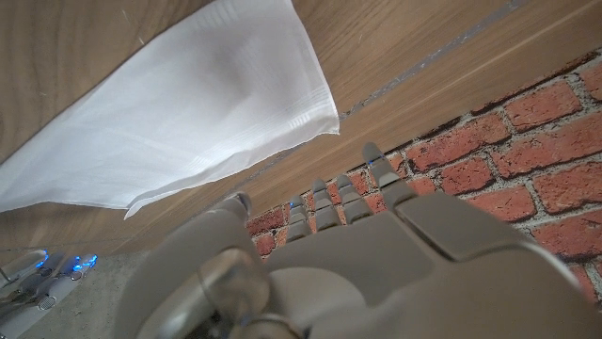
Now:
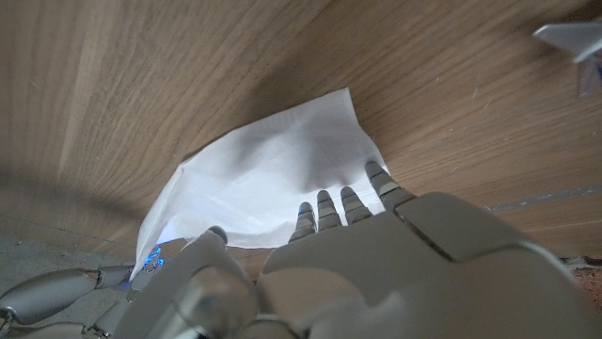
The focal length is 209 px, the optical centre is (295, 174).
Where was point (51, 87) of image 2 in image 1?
out of view
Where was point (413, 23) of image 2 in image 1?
out of view
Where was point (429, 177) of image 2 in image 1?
[346, 49]
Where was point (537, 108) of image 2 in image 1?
out of view
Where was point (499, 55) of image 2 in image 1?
out of view
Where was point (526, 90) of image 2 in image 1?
out of view
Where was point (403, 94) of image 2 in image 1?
out of view
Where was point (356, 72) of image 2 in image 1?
out of view
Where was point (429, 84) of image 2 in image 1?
out of view
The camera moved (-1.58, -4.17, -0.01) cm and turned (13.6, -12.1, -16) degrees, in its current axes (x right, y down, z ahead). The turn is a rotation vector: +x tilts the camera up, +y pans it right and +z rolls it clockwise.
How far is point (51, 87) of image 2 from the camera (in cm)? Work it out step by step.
In image 1: out of view, so can't triangulate
Depth ≈ 15.4 cm
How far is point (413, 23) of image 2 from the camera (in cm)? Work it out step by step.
In image 1: out of view, so can't triangulate
Depth ≈ 10.4 cm
